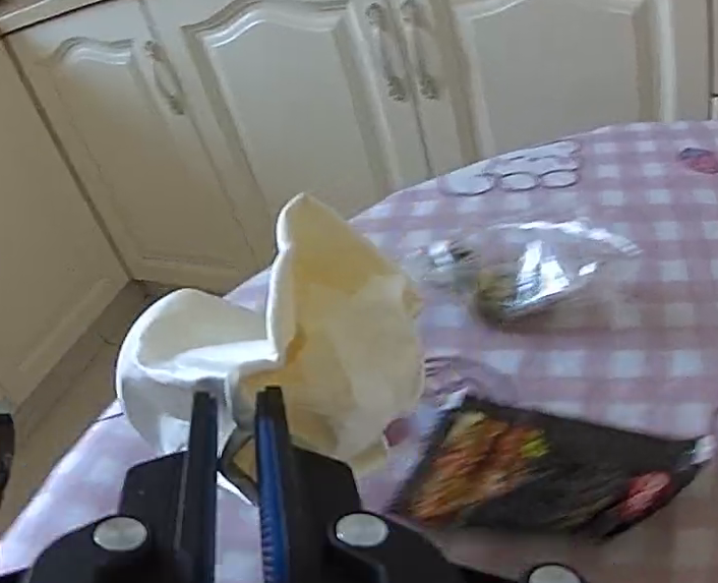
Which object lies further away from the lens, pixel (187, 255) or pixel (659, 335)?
Pixel (187, 255)
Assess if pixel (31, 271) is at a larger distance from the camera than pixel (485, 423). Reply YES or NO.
YES
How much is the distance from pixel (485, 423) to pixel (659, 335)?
78 mm
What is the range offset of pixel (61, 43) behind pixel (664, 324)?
769 mm
